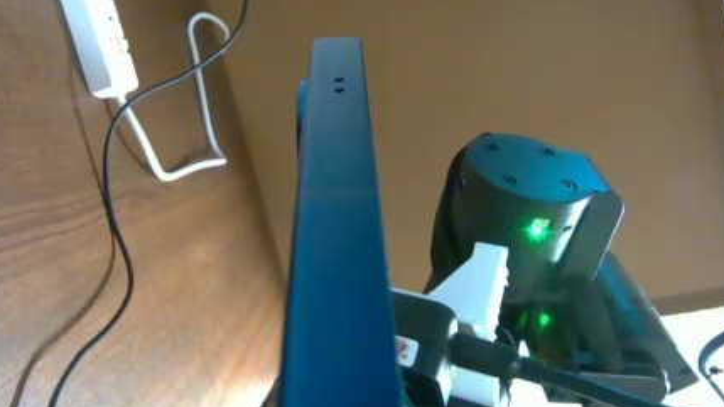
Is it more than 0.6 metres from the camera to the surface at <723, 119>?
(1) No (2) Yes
(2)
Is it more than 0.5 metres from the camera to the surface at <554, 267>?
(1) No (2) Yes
(1)
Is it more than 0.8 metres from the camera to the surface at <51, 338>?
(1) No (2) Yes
(1)
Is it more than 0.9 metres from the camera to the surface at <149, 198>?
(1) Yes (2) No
(2)
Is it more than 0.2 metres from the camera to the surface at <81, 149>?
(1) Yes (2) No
(1)
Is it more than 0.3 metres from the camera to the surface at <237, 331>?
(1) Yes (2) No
(1)
